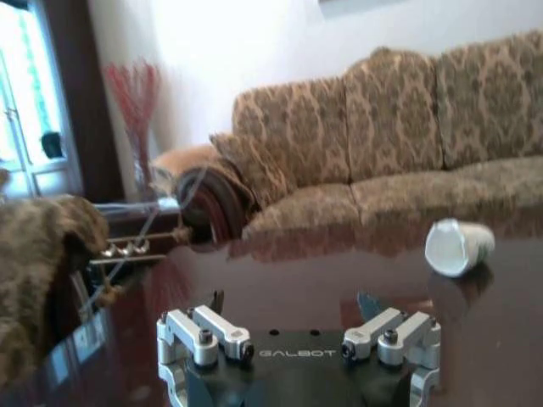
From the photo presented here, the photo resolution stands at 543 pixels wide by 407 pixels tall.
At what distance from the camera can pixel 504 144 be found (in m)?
1.452

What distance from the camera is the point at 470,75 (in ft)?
4.913

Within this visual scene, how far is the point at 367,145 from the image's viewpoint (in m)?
1.621

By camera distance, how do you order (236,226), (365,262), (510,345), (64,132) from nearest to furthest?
1. (510,345)
2. (365,262)
3. (236,226)
4. (64,132)

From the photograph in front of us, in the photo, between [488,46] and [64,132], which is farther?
[64,132]

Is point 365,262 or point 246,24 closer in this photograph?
point 365,262

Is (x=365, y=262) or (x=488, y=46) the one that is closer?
(x=365, y=262)

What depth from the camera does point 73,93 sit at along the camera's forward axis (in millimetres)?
1925

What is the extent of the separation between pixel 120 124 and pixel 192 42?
804mm

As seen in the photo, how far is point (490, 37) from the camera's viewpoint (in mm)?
1711

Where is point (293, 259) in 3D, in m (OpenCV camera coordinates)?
(0.043, 0.088, 0.631)

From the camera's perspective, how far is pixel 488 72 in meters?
1.474

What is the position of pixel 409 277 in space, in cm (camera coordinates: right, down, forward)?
(23.5, 9.1, 47.5)

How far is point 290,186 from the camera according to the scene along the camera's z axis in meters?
1.586

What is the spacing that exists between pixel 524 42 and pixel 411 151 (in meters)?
0.693

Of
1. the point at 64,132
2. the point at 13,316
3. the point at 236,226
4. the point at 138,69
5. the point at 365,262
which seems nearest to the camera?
the point at 365,262

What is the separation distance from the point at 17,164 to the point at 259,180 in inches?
76.68

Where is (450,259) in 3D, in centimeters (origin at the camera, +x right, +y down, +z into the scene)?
(29.8, 6.5, 46.1)

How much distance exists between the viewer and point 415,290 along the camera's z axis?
1.431 feet

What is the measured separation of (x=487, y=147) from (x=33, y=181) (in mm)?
2992

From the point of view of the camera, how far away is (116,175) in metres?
2.282

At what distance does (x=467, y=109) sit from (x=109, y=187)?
8.221 feet

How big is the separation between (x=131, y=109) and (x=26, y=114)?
827mm
